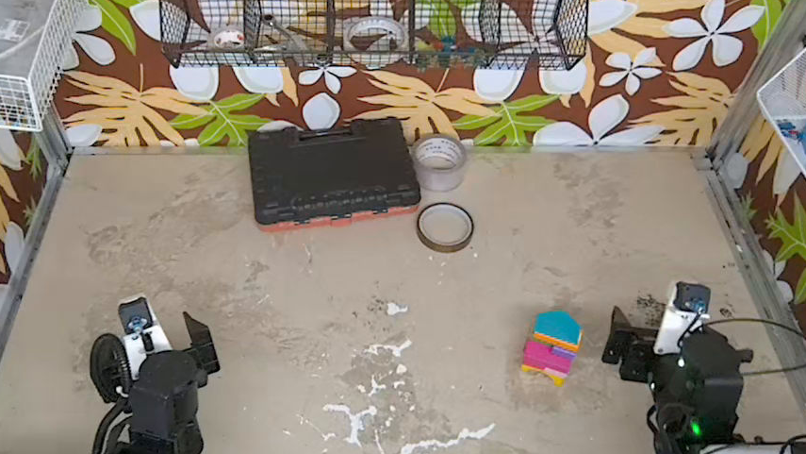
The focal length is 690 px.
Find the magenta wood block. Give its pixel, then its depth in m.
(534, 355), 0.917 m
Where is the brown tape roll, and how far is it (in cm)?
(439, 227), 111.7 cm
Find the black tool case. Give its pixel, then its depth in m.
(302, 178), 1.134 m
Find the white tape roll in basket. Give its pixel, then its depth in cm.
(370, 31), 100.7 cm
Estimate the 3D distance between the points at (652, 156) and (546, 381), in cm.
53.3
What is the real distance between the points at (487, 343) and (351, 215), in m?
0.293
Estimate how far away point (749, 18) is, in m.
1.059
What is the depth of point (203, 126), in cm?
124.0
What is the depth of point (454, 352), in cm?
98.7
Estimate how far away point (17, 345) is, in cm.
101.2
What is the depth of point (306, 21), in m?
1.011
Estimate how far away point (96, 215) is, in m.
1.155
